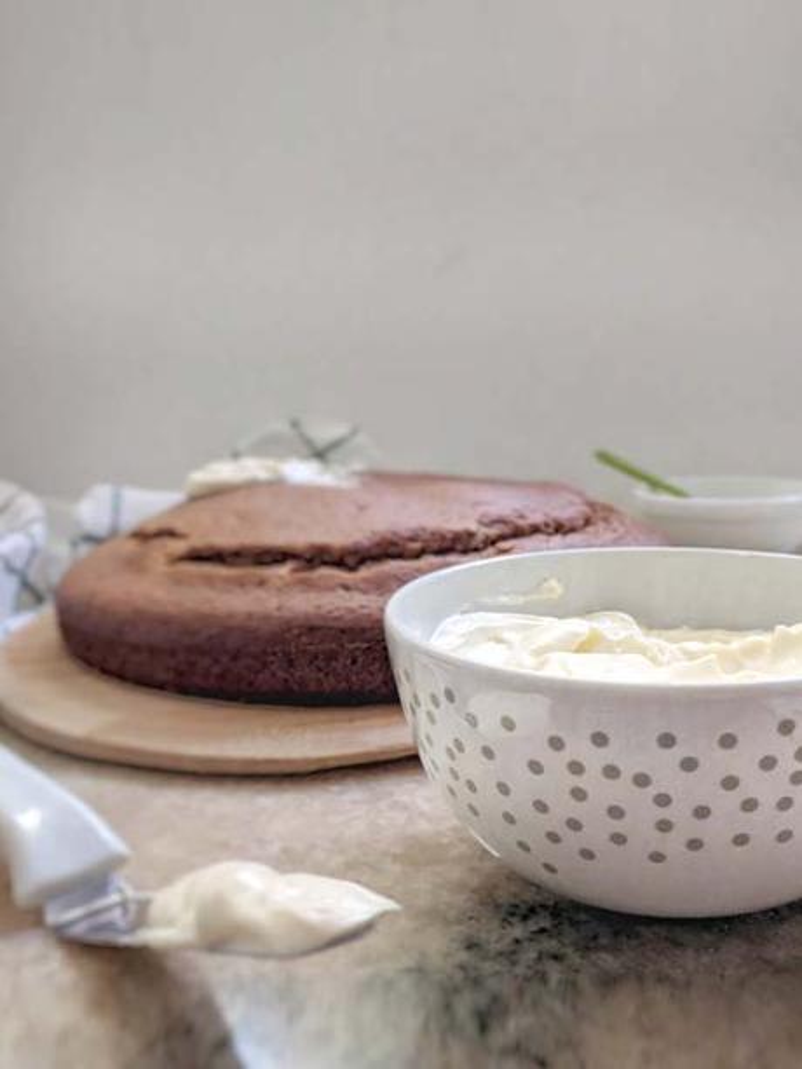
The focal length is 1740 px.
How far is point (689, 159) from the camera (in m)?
0.842
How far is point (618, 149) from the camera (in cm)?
85.5
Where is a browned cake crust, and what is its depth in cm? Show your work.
Pixel: (302, 579)
Edge pixels: (67, 637), (652, 532)
Span in pixels = sqrt((652 - 67)**2 + (637 - 532)**2) = 594 px
Actual span ~ 22.0 cm
Depth = focal length * actual span / span in pixels = 1740 * 22.0 / 594 = 64.4 cm
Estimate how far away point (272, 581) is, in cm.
63.0
